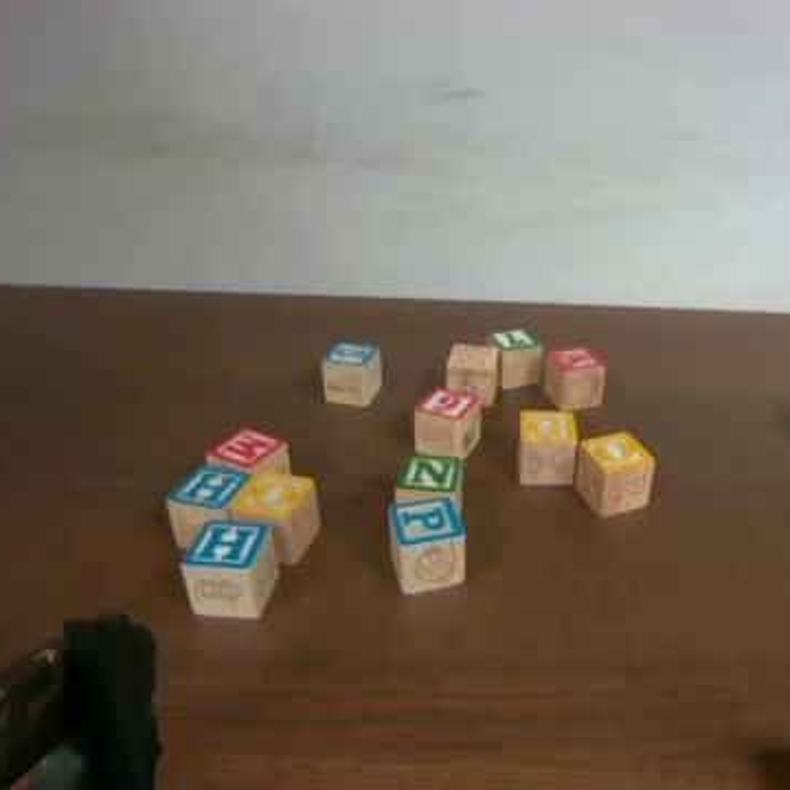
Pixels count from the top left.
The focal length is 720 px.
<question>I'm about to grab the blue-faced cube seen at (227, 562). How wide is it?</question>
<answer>Roughly 40 mm.</answer>
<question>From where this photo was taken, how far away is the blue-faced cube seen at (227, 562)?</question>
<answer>The camera is 299 mm from the blue-faced cube seen at (227, 562).</answer>
